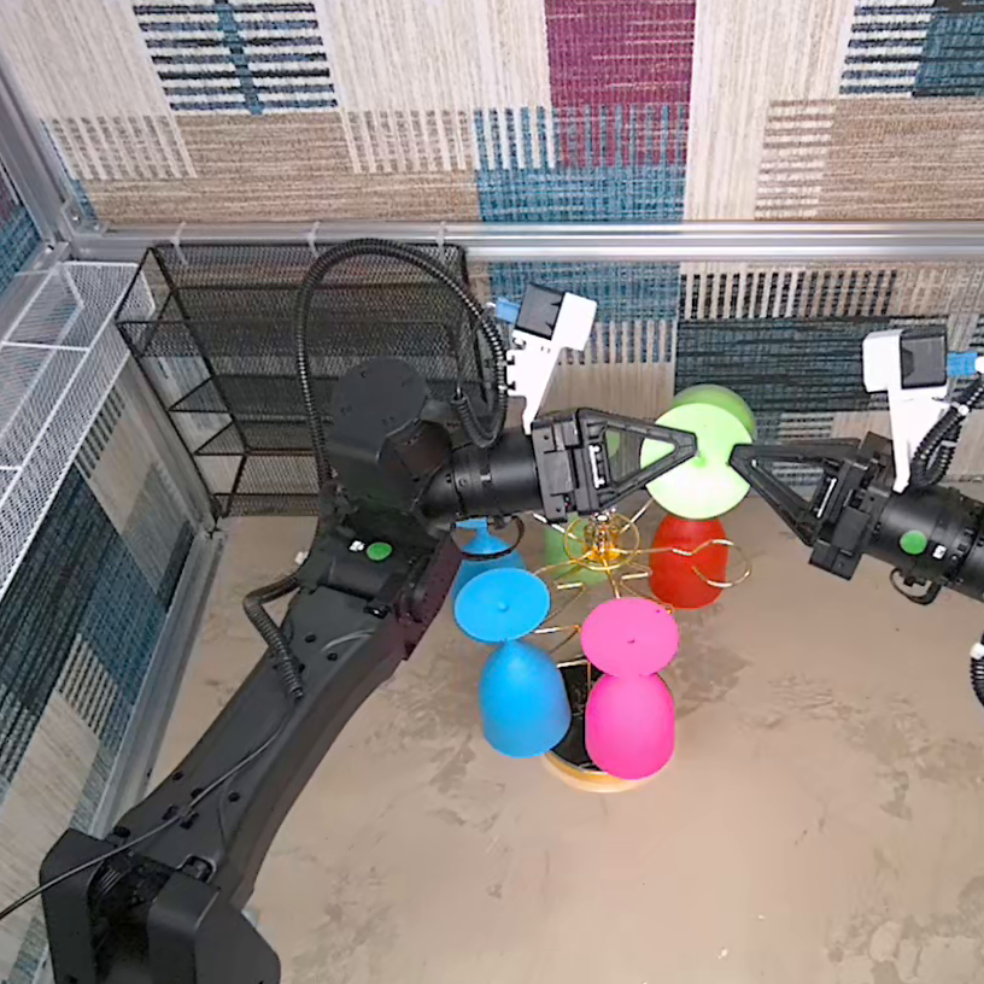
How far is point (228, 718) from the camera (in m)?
0.49
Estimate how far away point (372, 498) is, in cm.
55.1
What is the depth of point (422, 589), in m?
0.56
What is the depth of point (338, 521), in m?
0.59
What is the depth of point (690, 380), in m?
1.14
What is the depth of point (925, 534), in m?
0.55
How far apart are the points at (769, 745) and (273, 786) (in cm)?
62.9
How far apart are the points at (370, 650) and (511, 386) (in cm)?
19.2
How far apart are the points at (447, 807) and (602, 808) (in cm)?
16.0
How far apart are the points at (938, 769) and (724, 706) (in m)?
0.24
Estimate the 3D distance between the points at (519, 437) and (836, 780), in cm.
56.3
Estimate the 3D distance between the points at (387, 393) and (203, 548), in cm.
85.0
